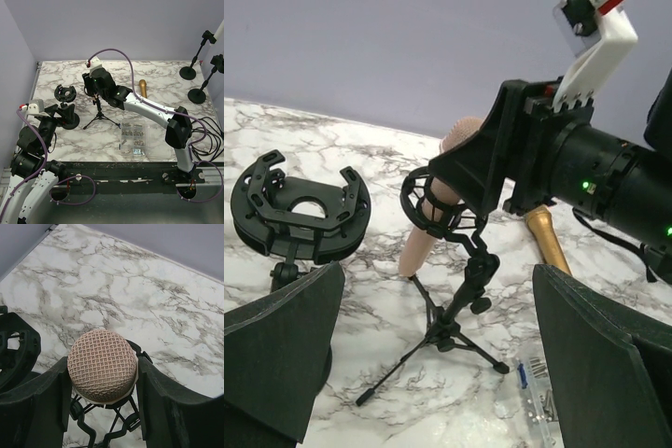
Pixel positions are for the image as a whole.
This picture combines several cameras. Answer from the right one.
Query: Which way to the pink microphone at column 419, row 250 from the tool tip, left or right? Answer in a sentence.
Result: Relative to the gripper, the pink microphone at column 419, row 250 is on the left.
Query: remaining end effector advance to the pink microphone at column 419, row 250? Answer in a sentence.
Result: The gripper's remaining advance to be level with the pink microphone at column 419, row 250 is 6.5 in.
